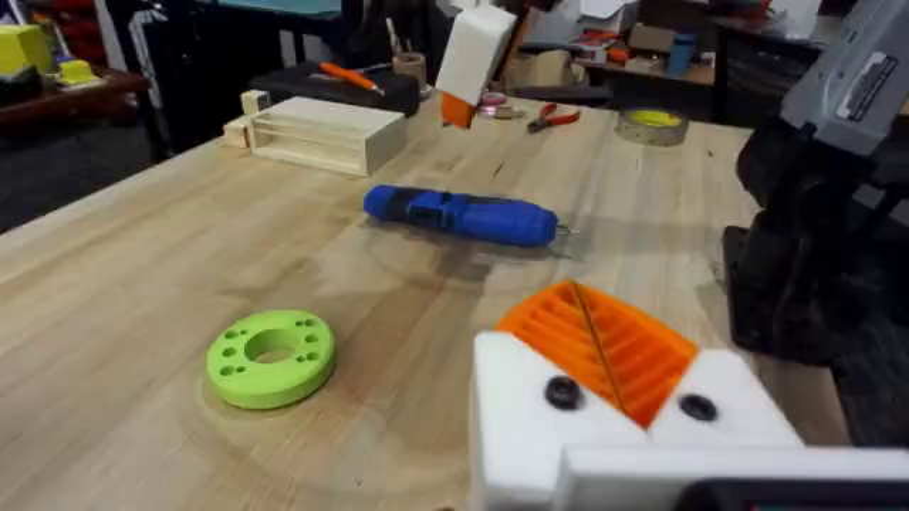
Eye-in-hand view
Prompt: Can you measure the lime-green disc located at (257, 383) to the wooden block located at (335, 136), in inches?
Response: 16.2

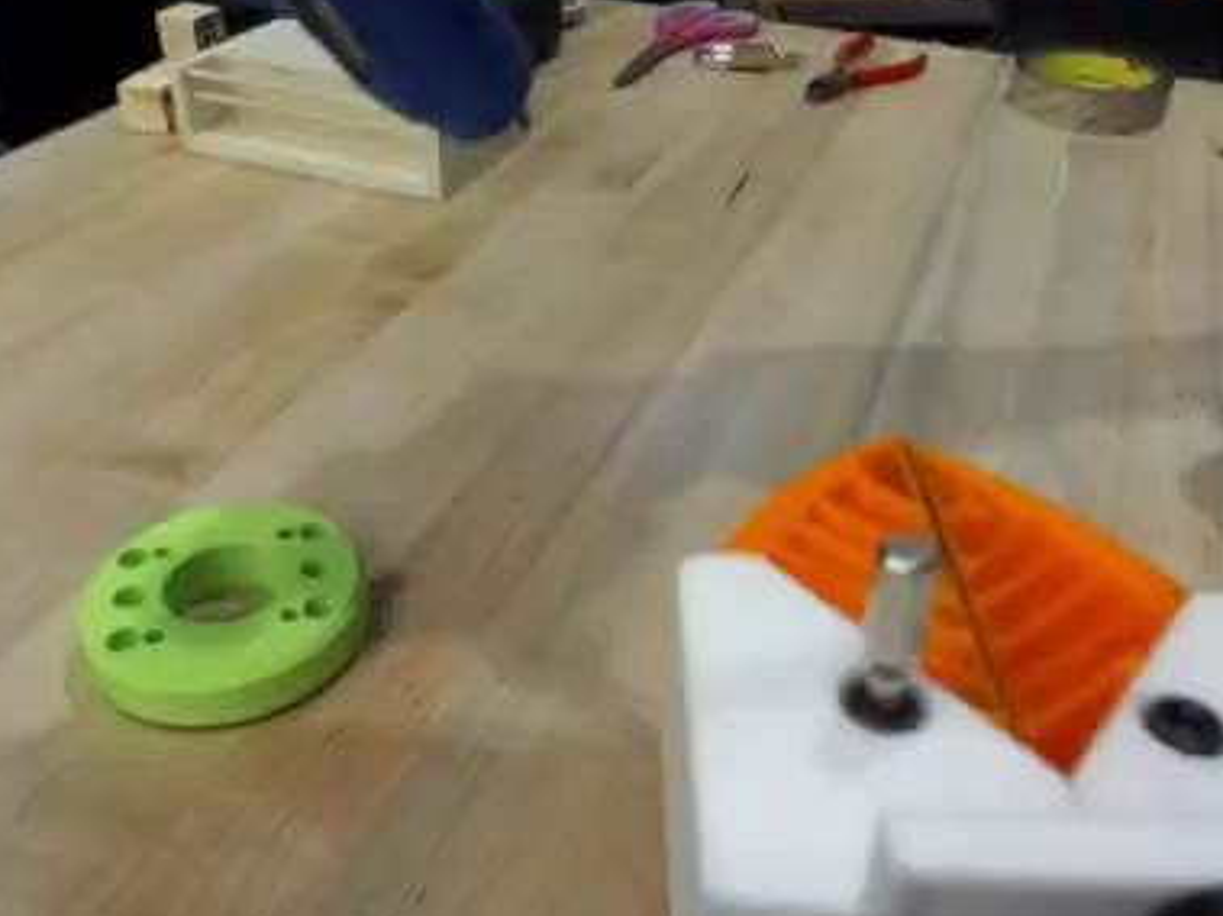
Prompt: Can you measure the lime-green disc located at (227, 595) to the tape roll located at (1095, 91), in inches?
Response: 25.2

